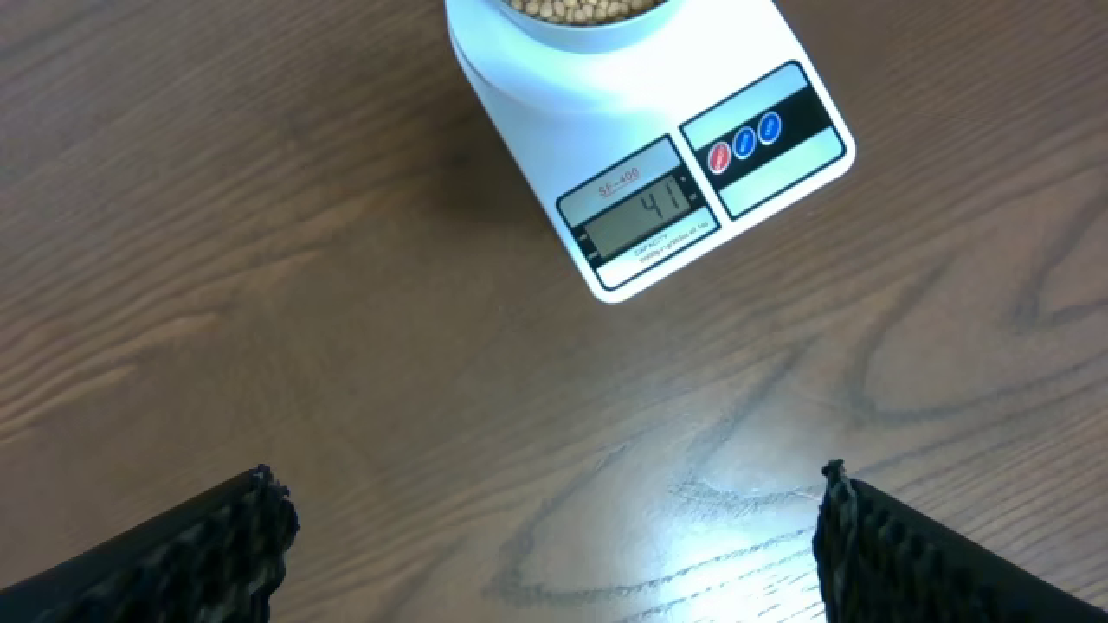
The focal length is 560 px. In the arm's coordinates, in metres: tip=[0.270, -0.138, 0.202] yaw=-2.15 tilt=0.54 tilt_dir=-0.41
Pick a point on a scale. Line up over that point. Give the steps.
Scale: at (667, 120)
Spot straight below the gripper: (593, 404)
Offset right in the picture: about 0.037 m
Offset up in the picture: about 0.144 m
Picture right, in the arm's axes = (cos(yaw), sin(yaw)) = (cos(-2.15), sin(-2.15)) = (-0.547, -0.837)
Picture up, in the arm's axes = (-sin(yaw), cos(yaw)) = (0.837, -0.547)
Move = offset right * picture right + offset up * picture up = 0.037 * (-0.547, -0.837) + 0.144 * (0.837, -0.547) = (0.100, -0.110) m
Goal = tip + move = (0.270, -0.138) + (0.100, -0.110) = (0.370, -0.248) m
Distance to move = sqrt(0.100^2 + (-0.110)^2) = 0.149 m
Lined up before moving (within 0.02 m)? 0.149 >= 0.02, so no
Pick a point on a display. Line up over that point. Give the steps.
Display: at (655, 206)
Spot straight below the gripper: (593, 404)
Offset right in the picture: about 0.032 m
Offset up in the picture: about 0.101 m
Picture right, in the arm's axes = (cos(yaw), sin(yaw)) = (cos(-2.15), sin(-2.15)) = (-0.547, -0.837)
Picture up, in the arm's axes = (-sin(yaw), cos(yaw)) = (0.837, -0.547)
Move = offset right * picture right + offset up * picture up = 0.032 * (-0.547, -0.837) + 0.101 * (0.837, -0.547) = (0.067, -0.082) m
Goal = tip + move = (0.270, -0.138) + (0.067, -0.082) = (0.337, -0.220) m
Distance to move = sqrt(0.067^2 + (-0.082)^2) = 0.106 m
Lined up before moving (within 0.02 m)? 0.106 >= 0.02, so no
